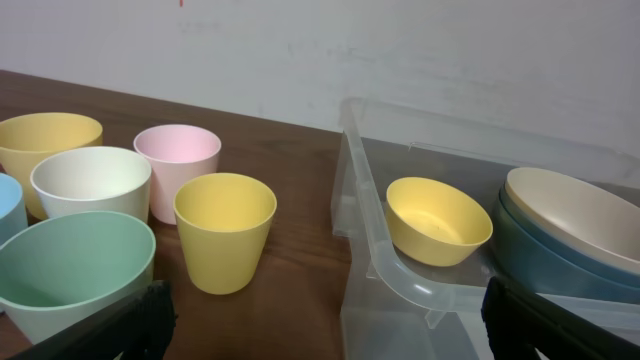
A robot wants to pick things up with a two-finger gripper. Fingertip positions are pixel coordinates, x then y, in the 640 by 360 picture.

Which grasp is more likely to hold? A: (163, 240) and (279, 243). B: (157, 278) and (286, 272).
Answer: A

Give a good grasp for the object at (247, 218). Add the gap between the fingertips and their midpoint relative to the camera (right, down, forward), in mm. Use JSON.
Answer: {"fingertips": [[166, 224], [279, 226]], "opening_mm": 90, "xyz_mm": [-80, 37, 268]}

